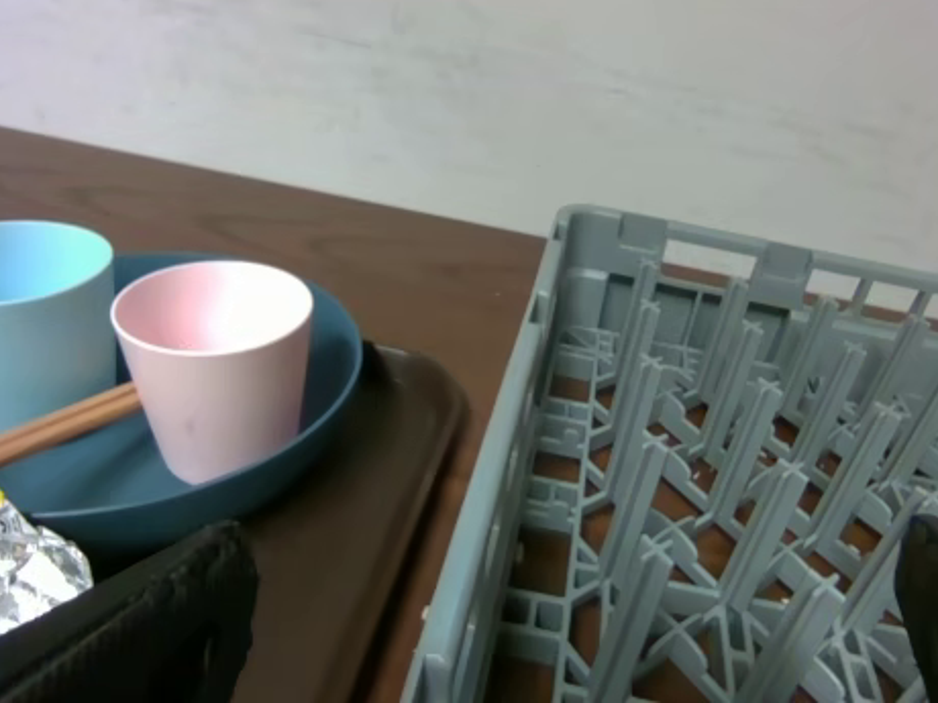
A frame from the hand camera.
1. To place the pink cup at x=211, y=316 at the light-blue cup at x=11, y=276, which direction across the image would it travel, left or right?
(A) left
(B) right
(A) left
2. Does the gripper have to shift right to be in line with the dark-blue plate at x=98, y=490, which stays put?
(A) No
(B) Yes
(A) No
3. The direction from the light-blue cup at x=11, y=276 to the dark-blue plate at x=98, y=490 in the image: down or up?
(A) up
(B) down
(B) down
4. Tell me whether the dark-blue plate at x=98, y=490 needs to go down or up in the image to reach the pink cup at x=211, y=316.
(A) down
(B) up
(B) up
